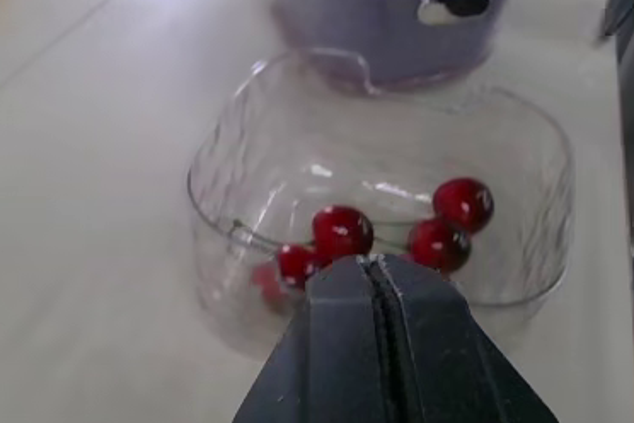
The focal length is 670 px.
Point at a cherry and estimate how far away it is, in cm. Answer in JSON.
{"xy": [462, 202], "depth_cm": 34.8}
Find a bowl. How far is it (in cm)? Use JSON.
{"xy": [382, 162], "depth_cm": 39.5}
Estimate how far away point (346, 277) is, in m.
0.082
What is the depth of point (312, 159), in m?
0.389
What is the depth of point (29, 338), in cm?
28.7
